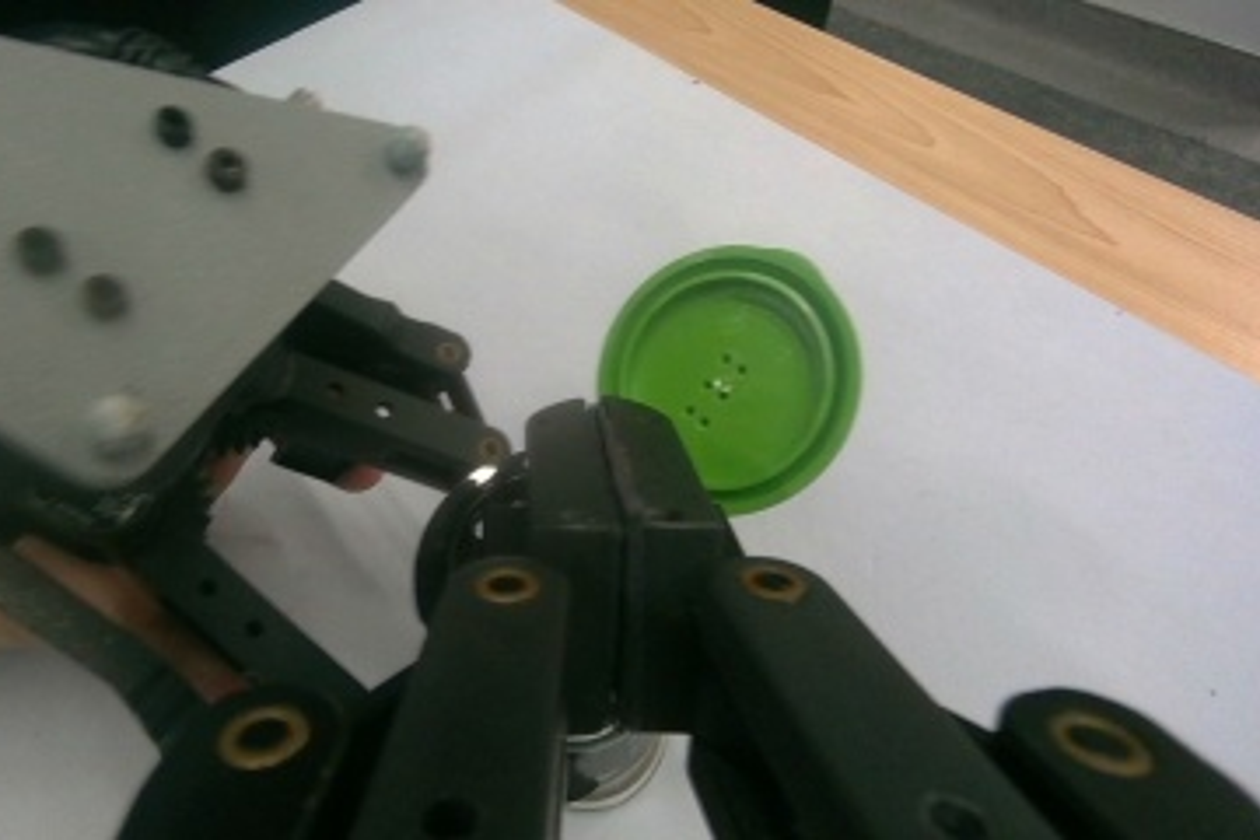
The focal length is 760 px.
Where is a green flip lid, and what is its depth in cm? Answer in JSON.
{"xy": [736, 376], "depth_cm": 12.1}
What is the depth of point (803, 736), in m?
0.064
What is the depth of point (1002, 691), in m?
0.190
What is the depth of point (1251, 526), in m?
0.206
